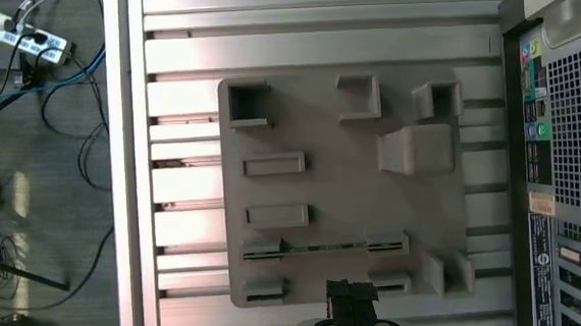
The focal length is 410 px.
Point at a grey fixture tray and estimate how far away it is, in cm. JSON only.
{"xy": [342, 169], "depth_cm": 36.5}
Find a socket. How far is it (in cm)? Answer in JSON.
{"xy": [57, 55], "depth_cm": 116.0}
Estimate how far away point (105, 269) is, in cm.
117.7
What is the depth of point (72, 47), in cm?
118.7
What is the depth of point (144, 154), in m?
0.368
